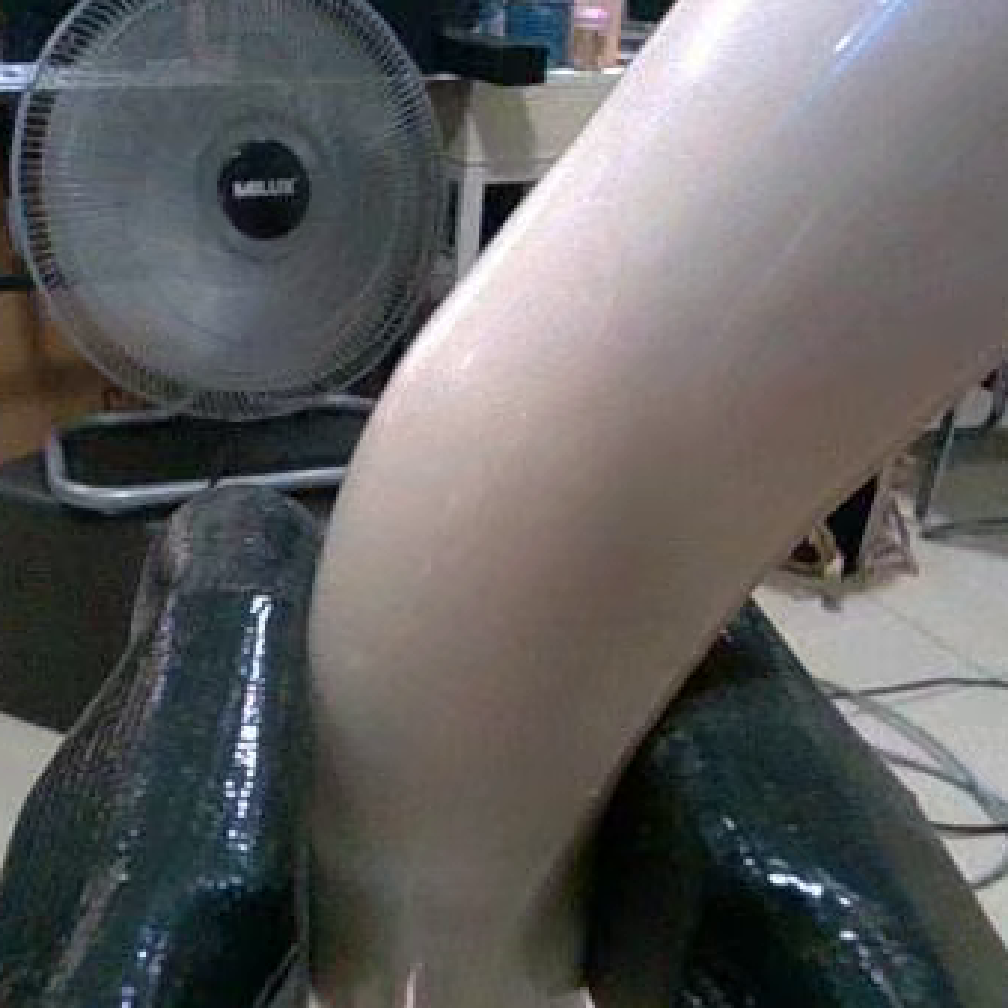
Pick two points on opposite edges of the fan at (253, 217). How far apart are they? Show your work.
Physical size ≈ 40.7 cm
Edges: (21, 248), (442, 192)
Size in pixels = sqrt((442 - 21)^2 + (248 - 192)^2) = 425 px
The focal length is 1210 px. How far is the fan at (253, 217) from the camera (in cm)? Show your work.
Distance = focal length * physical size / size in pixels = 1210 * 40.7 / 425 = 115.9 cm
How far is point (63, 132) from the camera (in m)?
1.03
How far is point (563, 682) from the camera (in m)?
0.06
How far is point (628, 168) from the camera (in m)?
0.06
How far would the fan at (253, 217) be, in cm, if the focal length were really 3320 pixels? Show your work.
Distance = focal length * physical size / size in pixels = 3320 * 40.7 / 425 = 317.9 cm
